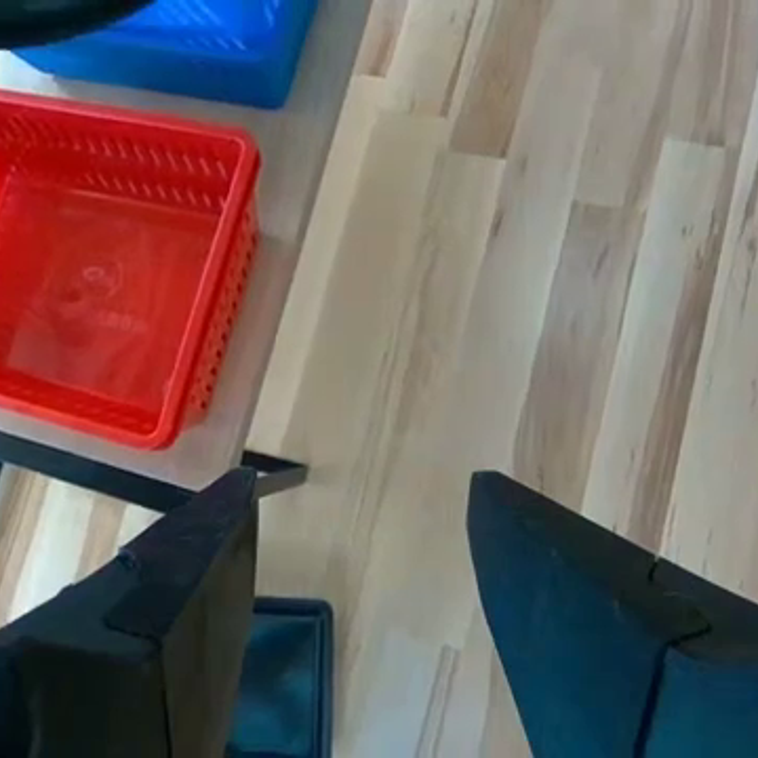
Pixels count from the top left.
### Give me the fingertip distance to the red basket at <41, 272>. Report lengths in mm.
Estimated at 250 mm.

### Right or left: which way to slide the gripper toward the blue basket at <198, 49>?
Left.

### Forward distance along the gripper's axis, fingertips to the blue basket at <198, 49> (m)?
Still 0.215 m.

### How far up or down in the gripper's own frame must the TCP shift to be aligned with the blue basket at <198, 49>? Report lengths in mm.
Shift 90 mm up.

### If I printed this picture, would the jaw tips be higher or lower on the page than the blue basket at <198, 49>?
In the picture, the jaw tips appear lower than the blue basket at <198, 49>.

